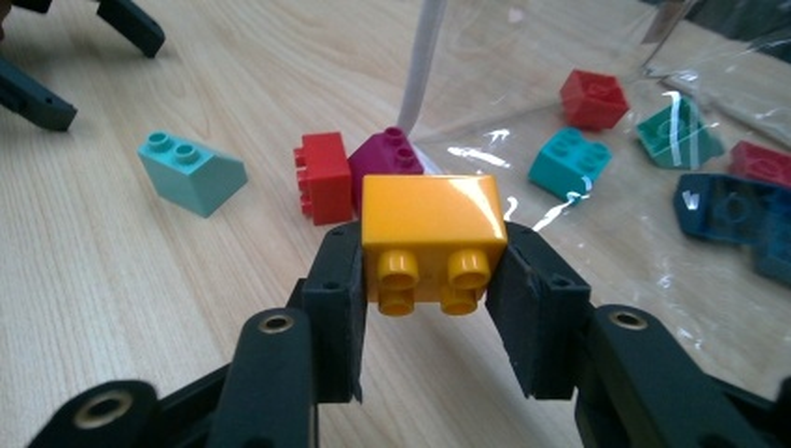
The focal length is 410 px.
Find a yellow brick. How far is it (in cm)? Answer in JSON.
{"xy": [435, 239], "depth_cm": 8.8}
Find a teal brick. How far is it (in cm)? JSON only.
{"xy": [196, 174], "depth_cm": 17.9}
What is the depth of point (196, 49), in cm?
29.9
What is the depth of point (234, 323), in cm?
16.2
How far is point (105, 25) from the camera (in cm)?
31.2
